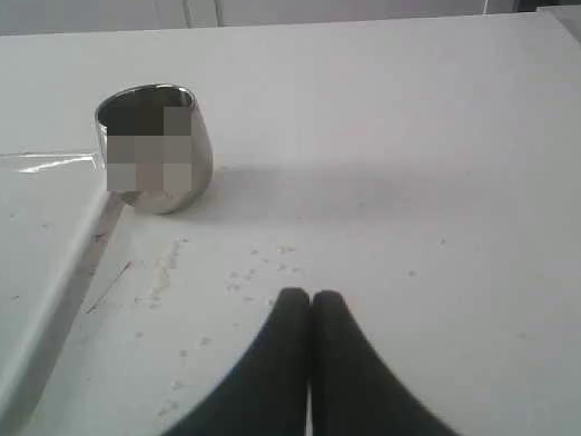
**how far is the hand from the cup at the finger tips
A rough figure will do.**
The gap between the jaw tips and the cup is about 28 cm.

